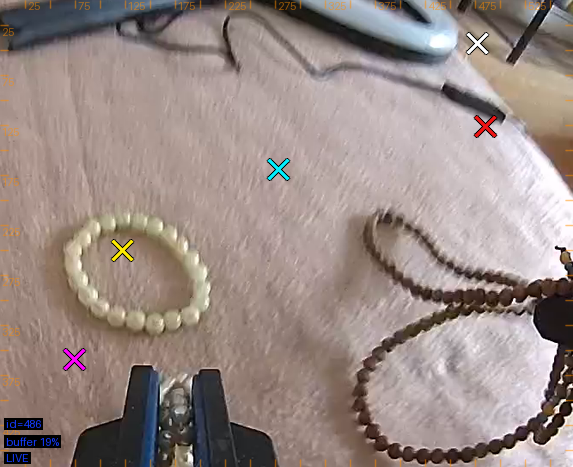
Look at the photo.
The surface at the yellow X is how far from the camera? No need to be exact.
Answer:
That's 9 in.
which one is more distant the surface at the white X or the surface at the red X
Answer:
The surface at the white X, by depth.
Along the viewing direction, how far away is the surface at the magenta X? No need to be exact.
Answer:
The depth is 7 in.
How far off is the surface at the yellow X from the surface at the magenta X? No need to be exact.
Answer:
They're about 2 in apart.
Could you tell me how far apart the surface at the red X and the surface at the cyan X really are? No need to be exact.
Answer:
They're about 10 in apart.
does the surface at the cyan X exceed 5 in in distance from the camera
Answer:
Yes
